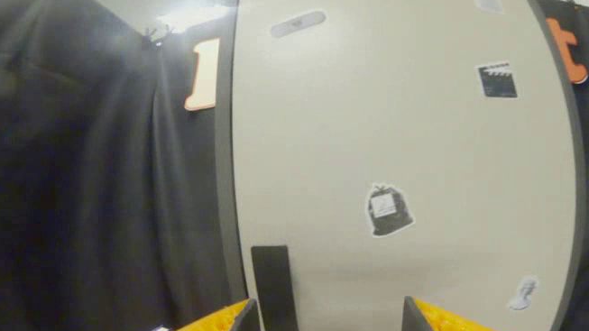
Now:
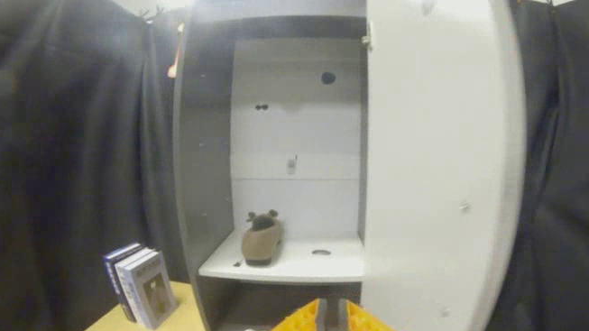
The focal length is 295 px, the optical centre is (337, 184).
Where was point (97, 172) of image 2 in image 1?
[102, 231]
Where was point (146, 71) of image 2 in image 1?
[157, 104]
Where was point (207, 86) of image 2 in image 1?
hidden
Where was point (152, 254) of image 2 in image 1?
out of view
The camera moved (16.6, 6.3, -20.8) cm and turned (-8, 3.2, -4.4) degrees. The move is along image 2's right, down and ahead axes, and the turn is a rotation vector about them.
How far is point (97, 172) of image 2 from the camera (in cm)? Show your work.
Match in image 1: (102, 231)
Lens distortion: too large to triangulate
Estimated depth ≈ 80.2 cm
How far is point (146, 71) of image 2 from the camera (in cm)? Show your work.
Match in image 1: (157, 104)
Lens distortion: too large to triangulate
Estimated depth ≈ 89.8 cm
